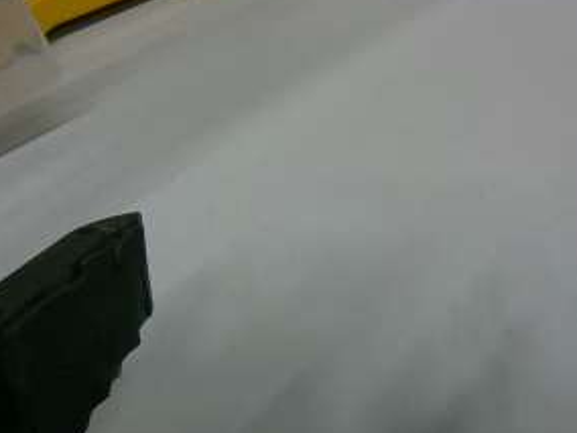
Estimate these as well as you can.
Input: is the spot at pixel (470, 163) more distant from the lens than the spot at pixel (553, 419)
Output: Yes
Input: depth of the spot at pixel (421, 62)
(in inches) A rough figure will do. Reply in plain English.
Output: Looks like 9 inches.
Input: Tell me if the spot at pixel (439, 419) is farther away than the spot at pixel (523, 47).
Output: No
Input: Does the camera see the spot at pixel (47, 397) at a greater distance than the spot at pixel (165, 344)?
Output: No
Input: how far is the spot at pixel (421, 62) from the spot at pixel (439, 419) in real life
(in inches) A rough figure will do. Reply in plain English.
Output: I'd say 7 inches.
